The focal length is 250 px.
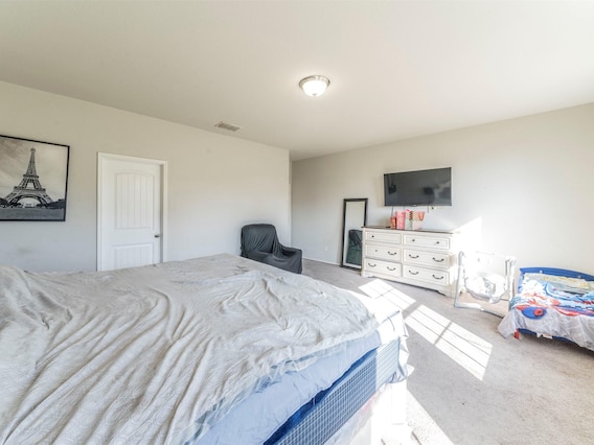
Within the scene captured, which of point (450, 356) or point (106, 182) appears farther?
point (106, 182)

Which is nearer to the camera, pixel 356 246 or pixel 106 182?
pixel 106 182

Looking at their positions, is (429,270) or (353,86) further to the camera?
(429,270)

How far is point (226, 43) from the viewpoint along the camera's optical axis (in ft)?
6.27

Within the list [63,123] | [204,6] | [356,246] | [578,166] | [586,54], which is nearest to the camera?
[204,6]

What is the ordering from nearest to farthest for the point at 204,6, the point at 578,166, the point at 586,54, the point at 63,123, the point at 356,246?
1. the point at 204,6
2. the point at 586,54
3. the point at 63,123
4. the point at 578,166
5. the point at 356,246

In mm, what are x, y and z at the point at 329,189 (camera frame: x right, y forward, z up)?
(737, 5774, 769)

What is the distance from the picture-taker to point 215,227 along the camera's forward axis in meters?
4.10

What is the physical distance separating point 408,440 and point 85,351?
1727 mm

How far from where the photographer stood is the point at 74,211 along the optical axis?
2746 millimetres

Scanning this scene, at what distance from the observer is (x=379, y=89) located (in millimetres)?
2698

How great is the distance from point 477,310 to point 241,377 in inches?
139

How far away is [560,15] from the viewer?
5.86 ft

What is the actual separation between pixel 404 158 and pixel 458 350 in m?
3.32

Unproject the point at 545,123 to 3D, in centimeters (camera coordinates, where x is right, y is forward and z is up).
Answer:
(327, 346, 131)

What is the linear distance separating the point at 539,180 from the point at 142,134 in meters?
5.42

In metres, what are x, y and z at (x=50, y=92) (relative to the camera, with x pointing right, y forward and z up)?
(-2.75, 2.57, 1.45)

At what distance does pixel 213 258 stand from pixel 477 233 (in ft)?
12.9

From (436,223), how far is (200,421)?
14.9ft

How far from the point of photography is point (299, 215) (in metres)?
6.40

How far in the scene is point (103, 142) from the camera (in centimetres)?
294

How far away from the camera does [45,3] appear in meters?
1.50

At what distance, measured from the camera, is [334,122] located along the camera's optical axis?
12.1 feet
